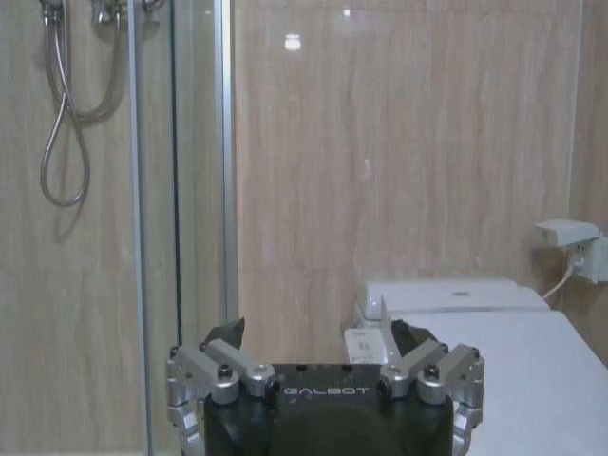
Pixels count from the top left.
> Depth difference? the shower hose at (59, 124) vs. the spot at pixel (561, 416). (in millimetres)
Around 411 millimeters, I think.
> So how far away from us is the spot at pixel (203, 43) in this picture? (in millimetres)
Its depth is about 861 millimeters.
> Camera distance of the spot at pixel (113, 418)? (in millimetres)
I'd estimate 942 millimeters.
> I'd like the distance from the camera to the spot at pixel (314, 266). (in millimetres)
948 millimeters or so.
